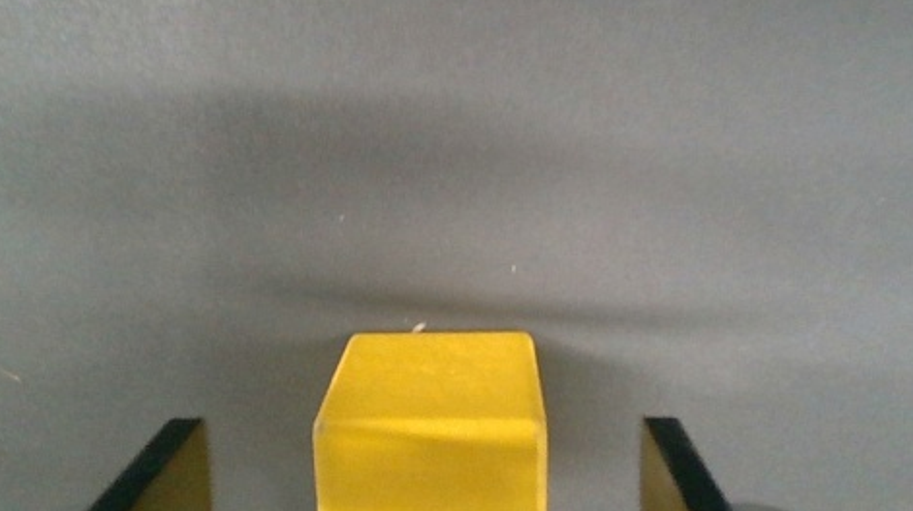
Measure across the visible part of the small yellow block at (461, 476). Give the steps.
True size ≈ 4.9 cm
Endpoints: (316, 476), (545, 476)
Size in pixels = 545 - 316 = 229 px
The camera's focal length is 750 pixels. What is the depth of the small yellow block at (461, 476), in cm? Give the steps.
Distance from the camera = focal length · true size / size in pixels = 750 · 4.9 / 229 = 16.0 cm
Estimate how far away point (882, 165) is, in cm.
19.5
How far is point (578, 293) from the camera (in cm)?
20.3
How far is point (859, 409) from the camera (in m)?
0.209
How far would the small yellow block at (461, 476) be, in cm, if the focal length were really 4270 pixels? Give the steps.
Distance from the camera = focal length · true size / size in pixels = 4270 · 4.9 / 229 = 91.4 cm
